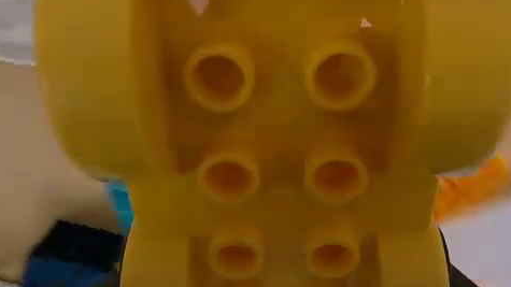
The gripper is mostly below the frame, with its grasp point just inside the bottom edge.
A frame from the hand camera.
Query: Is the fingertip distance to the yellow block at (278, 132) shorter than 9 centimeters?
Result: Yes.
